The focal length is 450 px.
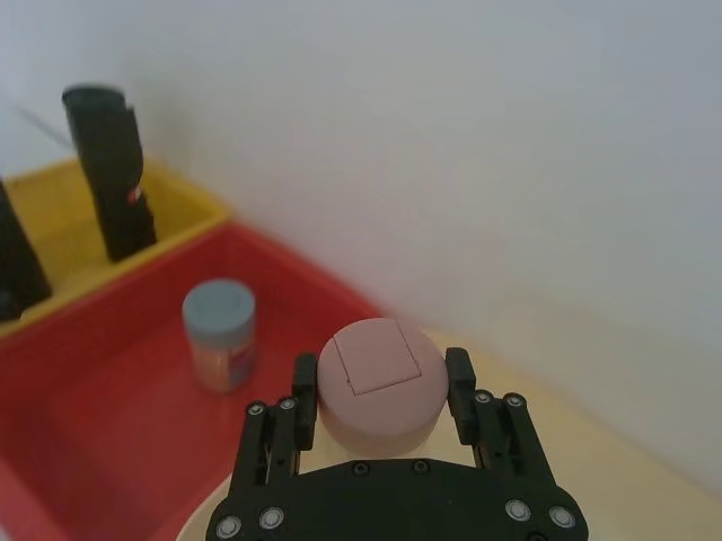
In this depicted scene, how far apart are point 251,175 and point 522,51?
244 millimetres

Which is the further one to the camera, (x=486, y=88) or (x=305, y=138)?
(x=305, y=138)

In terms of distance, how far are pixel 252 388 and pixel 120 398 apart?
0.314 feet

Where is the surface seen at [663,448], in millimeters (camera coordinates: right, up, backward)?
(190, -112, -277)

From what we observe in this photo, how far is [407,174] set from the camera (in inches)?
11.82

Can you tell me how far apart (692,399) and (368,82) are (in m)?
0.273

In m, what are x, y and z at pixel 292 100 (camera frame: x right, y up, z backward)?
(-0.052, 0.125, -0.326)

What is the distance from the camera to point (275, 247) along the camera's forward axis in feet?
1.251

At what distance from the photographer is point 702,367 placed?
0.241 meters

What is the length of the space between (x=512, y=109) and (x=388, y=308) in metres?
0.183

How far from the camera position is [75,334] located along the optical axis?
307mm

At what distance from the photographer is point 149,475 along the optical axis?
29.4 cm

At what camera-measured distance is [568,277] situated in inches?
10.47

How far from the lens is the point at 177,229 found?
44.0 centimetres

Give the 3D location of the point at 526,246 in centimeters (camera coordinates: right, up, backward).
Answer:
(10.1, 1.5, -27.4)

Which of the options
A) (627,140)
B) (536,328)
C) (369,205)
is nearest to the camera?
(627,140)

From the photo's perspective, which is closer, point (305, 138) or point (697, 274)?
point (697, 274)

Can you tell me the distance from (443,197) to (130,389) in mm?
271

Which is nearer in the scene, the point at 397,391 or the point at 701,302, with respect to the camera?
the point at 397,391

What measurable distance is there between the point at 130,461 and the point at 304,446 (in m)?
0.223

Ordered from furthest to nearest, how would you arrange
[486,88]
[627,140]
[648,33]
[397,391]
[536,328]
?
1. [536,328]
2. [486,88]
3. [627,140]
4. [648,33]
5. [397,391]

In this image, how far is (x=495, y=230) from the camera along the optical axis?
0.281 meters

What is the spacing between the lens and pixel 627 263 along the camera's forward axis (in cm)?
24.0
